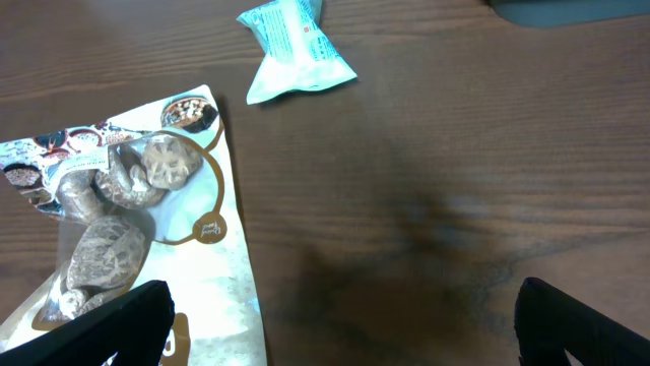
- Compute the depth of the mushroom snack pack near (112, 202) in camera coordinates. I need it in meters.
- 0.22 meters.
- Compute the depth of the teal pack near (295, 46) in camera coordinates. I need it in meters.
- 0.26 meters.
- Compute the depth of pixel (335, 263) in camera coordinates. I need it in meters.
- 0.21 meters.
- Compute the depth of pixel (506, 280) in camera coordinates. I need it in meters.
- 0.18 meters.
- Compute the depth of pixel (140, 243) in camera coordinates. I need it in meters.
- 0.22 meters.
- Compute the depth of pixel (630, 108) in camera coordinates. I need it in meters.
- 0.21 meters.
